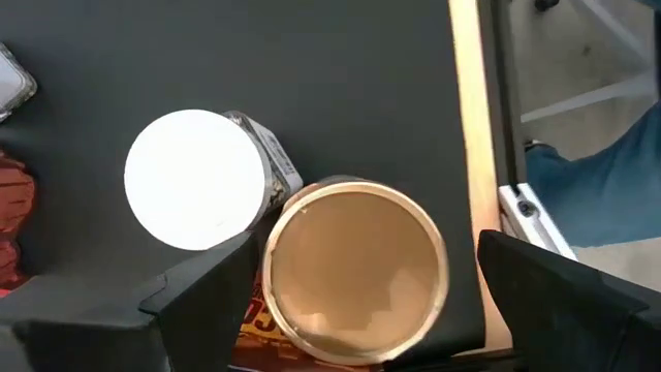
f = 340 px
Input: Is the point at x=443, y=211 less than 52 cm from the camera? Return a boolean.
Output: True
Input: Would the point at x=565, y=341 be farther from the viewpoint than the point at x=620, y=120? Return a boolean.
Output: False
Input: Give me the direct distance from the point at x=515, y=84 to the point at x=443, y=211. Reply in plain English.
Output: The point at x=443, y=211 lies at a distance from the point at x=515, y=84 of about 9.2 cm.
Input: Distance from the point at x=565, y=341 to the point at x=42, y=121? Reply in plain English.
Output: The real-world distance between the point at x=42, y=121 and the point at x=565, y=341 is approximately 27.3 cm.
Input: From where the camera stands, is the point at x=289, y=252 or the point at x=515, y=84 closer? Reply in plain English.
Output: Comparing the point at x=289, y=252 and the point at x=515, y=84, the smaller distance from the camera belongs to the point at x=289, y=252.
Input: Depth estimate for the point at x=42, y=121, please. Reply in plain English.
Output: The range from the camera to the point at x=42, y=121 is 20.3 cm.
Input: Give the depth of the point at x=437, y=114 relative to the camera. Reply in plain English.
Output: In camera coordinates, the point at x=437, y=114 has a depth of 20.9 cm.
